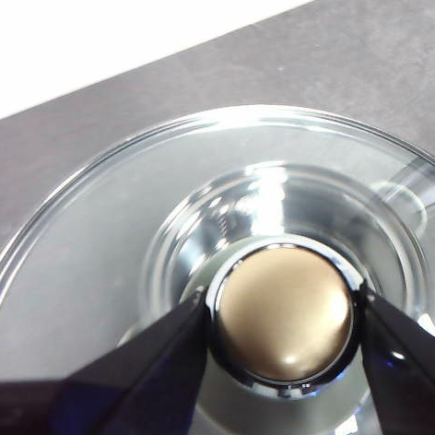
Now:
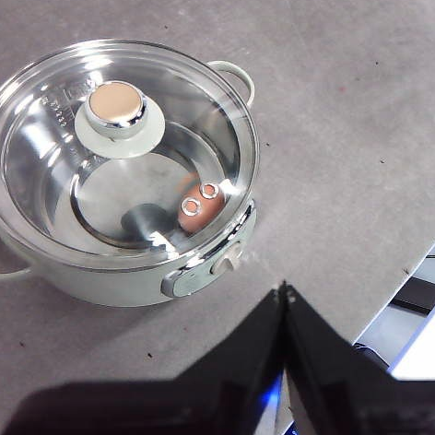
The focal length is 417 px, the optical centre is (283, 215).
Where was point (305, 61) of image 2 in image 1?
out of view
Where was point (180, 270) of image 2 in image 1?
out of view
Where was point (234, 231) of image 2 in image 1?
hidden
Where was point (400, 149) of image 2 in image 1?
out of view
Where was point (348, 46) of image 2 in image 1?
out of view
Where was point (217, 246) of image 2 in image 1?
hidden
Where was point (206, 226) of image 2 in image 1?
hidden
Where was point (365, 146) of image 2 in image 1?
out of view
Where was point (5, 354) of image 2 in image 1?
out of view
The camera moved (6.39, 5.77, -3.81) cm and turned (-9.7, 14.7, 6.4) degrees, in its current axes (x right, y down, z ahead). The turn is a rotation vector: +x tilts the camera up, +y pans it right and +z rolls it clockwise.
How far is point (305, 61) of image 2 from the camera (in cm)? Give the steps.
In image 1: out of view, so can't triangulate
Depth by eye ≈ 65.0 cm
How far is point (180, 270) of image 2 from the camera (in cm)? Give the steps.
In image 1: out of view, so can't triangulate
Depth by eye ≈ 36.8 cm
